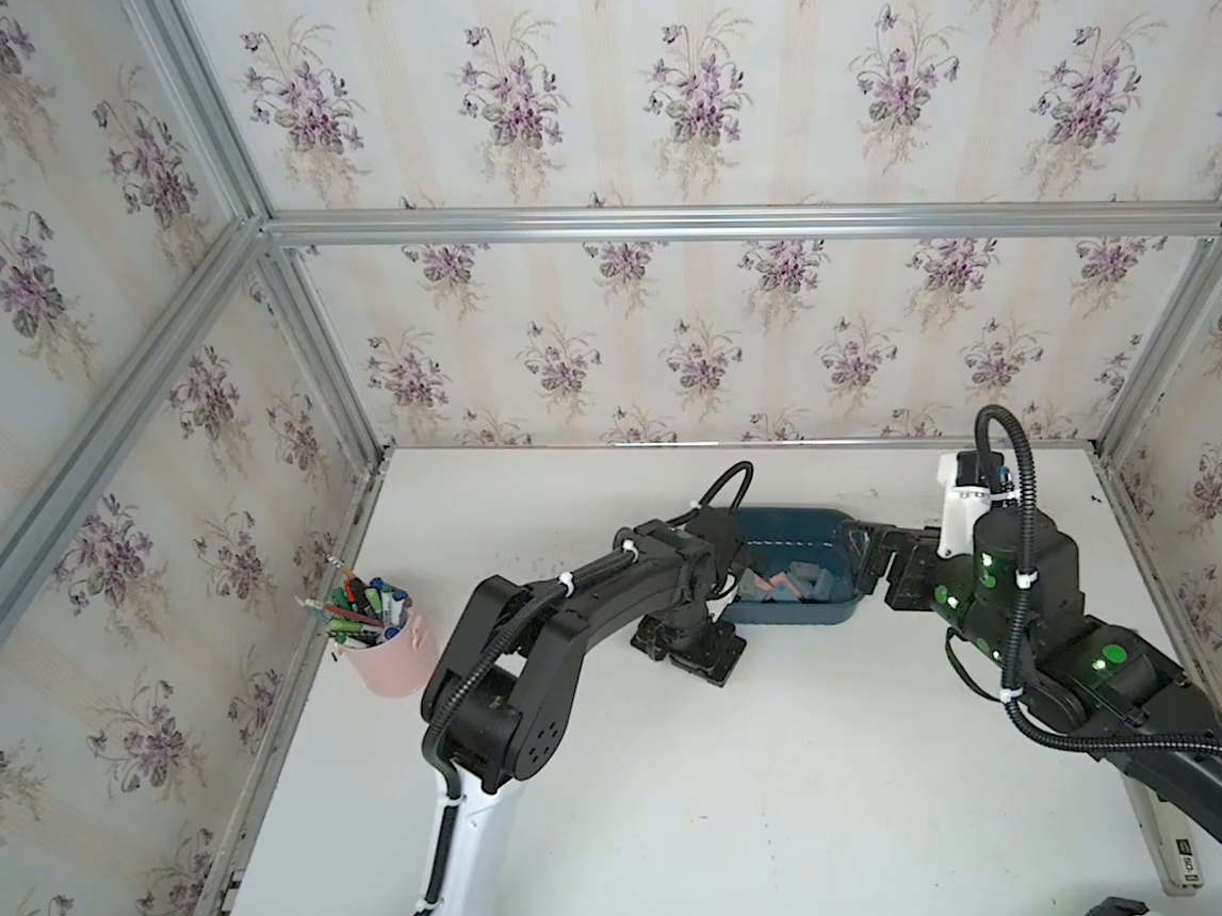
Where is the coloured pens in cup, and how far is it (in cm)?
(361, 612), 90.2 cm
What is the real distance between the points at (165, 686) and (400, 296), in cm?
54.9
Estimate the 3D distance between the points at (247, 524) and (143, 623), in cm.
20.1
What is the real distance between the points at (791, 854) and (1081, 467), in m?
0.75
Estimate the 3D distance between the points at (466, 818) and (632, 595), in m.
0.21
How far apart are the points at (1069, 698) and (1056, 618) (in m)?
0.06
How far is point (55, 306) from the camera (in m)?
0.68
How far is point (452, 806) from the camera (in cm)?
57.1
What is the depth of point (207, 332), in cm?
82.3
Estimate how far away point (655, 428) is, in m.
1.23
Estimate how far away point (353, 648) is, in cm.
86.7
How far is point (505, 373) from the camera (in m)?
1.15
